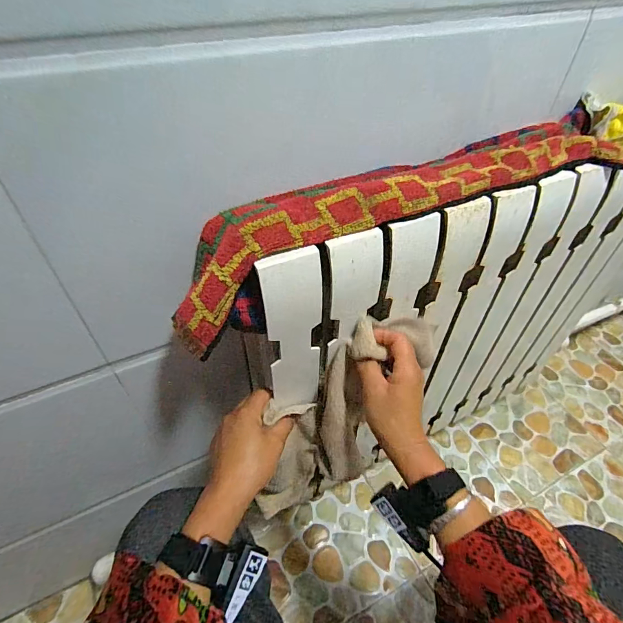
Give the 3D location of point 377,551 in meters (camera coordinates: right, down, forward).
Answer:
(0.137, 0.499, 0.804)

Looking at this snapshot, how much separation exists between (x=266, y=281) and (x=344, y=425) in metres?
0.222

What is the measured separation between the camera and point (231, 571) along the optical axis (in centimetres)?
37.4

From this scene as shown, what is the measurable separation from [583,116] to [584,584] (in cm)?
52.9

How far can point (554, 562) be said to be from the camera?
325mm

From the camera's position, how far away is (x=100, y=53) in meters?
0.288

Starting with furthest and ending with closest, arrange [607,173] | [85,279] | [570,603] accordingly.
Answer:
[607,173] → [85,279] → [570,603]

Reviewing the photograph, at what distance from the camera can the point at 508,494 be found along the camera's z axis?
89.3 cm

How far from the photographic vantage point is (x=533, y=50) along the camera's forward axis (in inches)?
17.05

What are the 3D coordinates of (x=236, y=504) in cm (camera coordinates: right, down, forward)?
(-7.2, 18.7, 37.7)

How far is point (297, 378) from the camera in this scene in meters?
0.450

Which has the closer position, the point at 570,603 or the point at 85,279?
the point at 570,603

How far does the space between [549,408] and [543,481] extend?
0.213 m

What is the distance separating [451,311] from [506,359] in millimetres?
312

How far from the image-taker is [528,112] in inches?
19.20

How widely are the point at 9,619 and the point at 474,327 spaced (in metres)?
0.955

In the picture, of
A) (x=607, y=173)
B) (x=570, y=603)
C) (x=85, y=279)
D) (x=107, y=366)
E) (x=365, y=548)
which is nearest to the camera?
(x=570, y=603)

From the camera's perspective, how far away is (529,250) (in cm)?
50.5

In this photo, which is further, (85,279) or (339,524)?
(339,524)

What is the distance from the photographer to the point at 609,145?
473 mm

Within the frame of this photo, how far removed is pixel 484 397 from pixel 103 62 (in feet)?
2.827

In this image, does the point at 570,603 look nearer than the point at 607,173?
Yes

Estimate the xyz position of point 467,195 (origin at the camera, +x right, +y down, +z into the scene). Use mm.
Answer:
(160, -119, 406)
